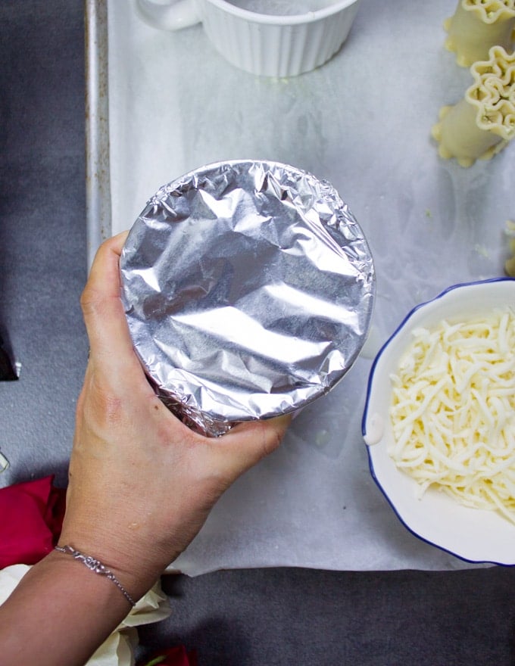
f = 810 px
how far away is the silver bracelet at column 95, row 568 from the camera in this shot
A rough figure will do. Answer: roughly 0.39 meters
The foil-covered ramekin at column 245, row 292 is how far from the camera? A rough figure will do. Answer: roughly 0.37 meters
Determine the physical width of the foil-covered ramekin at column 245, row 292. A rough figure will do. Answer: roughly 0.12 meters
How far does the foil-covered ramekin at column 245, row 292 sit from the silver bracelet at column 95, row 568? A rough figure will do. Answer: roughly 0.15 meters
